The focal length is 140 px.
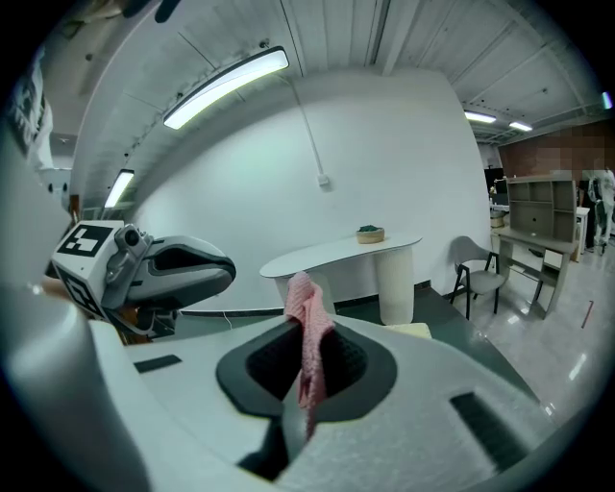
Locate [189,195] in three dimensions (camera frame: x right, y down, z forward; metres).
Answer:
(-1.581, -0.619, 1.565)

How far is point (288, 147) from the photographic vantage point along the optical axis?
1283 millimetres

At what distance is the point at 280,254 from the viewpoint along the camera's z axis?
151.6cm

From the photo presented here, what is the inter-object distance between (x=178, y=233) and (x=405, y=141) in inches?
120.65

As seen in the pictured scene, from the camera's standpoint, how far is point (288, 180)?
1.350 m

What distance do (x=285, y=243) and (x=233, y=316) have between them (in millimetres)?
1377

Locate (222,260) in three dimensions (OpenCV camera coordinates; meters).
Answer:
(-0.084, 0.018, 0.128)

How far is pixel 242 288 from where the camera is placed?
1695 mm

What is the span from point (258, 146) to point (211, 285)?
1.650 m

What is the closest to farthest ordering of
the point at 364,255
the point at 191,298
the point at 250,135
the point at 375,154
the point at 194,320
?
1. the point at 191,298
2. the point at 364,255
3. the point at 375,154
4. the point at 250,135
5. the point at 194,320

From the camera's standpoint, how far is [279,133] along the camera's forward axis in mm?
1264

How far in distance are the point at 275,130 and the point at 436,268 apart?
228.1 cm

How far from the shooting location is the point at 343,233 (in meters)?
1.373

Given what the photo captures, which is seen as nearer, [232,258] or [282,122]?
[282,122]

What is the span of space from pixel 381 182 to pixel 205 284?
148.0cm

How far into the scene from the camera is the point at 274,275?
0.897m

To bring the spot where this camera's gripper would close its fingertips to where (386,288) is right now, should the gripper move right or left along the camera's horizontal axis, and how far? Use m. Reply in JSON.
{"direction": "right", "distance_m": 0.592}

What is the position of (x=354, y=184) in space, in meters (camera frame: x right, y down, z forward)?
(0.425, -0.541, 1.266)

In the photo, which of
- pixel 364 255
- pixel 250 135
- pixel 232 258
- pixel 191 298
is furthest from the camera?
pixel 232 258

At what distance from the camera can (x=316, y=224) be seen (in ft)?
4.580

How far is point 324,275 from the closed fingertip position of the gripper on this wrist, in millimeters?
987

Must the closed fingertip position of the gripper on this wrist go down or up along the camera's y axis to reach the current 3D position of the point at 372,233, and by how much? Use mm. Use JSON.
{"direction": "up", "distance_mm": 108}

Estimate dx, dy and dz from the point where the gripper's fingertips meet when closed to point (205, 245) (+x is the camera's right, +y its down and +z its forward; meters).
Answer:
(-0.101, -0.049, 0.026)

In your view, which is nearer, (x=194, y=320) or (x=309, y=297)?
(x=309, y=297)

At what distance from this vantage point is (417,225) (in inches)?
48.76

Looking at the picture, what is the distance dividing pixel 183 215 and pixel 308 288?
7.761 ft

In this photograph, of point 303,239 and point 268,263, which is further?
point 303,239
